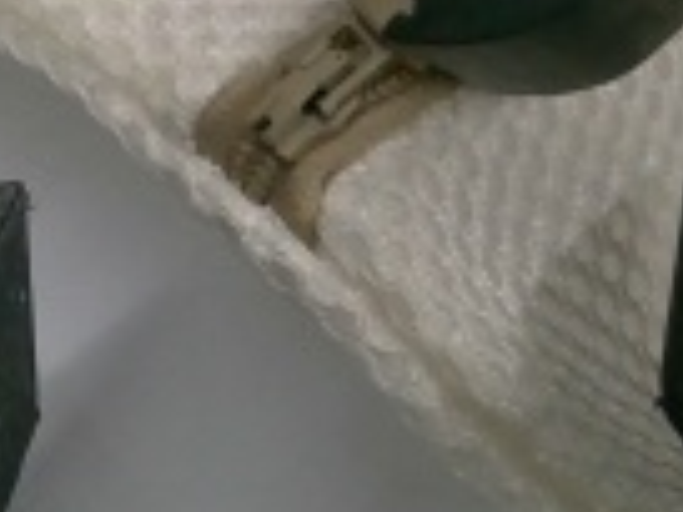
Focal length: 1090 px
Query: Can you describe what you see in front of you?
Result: A piece of white mesh fabric with a beige zipper and its slider runs diagonally across the view, above a plain grey surface. A dark, rounded object covers part of the top right, and dark shapes that look like gripper fingers show at the left and right edges.
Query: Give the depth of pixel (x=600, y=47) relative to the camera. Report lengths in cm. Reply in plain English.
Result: Close to 7.8 cm.
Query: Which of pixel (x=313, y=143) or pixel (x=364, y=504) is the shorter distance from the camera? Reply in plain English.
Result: pixel (x=313, y=143)
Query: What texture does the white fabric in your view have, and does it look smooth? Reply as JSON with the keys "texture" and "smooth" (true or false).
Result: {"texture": "mesh with small holes", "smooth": false}
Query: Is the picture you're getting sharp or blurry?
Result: Rather blurry
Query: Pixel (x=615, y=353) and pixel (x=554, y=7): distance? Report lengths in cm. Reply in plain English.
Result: My estimate is 5.1 cm.
